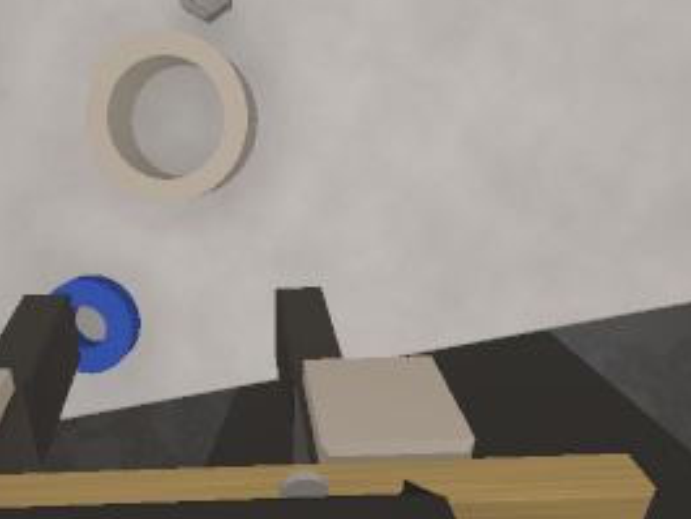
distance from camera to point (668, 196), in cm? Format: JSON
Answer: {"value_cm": 42.9}
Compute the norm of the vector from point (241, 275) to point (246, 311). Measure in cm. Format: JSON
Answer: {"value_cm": 2.8}
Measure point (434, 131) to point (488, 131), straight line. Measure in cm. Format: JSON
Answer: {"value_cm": 3.5}
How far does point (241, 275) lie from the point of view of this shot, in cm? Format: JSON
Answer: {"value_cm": 43.2}
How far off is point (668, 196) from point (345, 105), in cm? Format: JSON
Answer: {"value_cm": 21.5}
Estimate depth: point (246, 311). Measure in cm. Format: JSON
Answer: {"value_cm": 43.7}
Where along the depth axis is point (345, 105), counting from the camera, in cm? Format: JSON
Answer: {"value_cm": 41.3}
